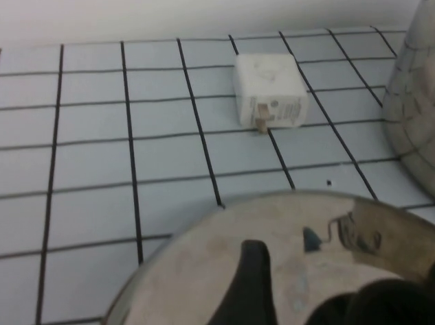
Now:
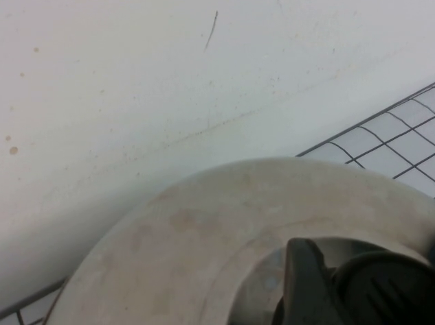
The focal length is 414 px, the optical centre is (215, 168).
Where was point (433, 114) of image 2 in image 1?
out of view
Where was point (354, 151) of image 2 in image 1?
out of view
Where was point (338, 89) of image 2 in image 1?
out of view
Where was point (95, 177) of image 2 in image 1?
out of view
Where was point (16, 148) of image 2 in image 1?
out of view
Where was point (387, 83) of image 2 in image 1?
out of view
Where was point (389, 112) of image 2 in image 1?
out of view
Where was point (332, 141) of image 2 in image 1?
out of view
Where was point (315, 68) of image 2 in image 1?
out of view
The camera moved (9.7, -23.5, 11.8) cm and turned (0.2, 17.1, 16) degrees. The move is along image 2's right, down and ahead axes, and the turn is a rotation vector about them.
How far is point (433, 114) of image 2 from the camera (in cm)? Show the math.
Same point in image 1: out of view, so can't triangulate
Depth: about 62.4 cm
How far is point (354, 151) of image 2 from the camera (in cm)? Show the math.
Same point in image 1: out of view, so can't triangulate
Depth: about 55.1 cm
